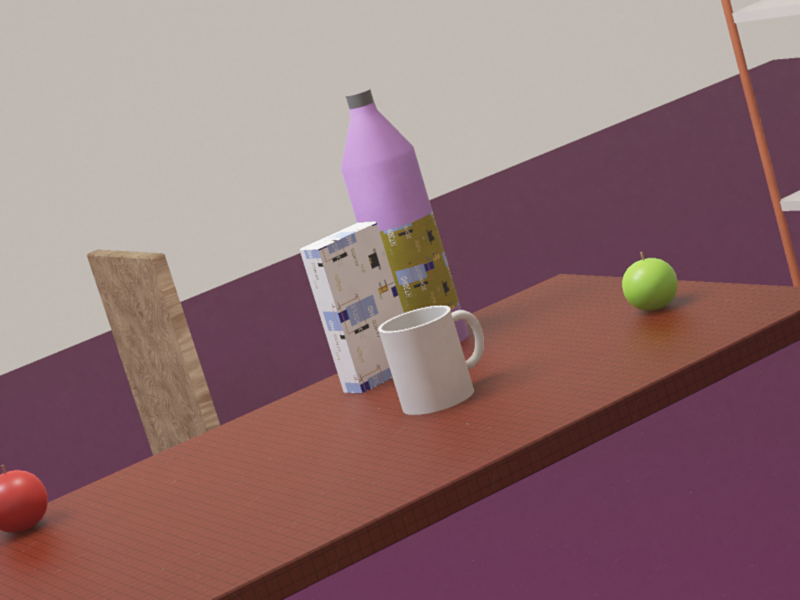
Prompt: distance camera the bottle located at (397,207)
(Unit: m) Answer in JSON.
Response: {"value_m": 2.34}

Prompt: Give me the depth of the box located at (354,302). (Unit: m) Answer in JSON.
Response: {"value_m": 2.29}

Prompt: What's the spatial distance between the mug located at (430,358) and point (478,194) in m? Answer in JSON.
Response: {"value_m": 5.23}

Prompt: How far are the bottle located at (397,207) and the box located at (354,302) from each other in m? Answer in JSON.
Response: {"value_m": 0.13}

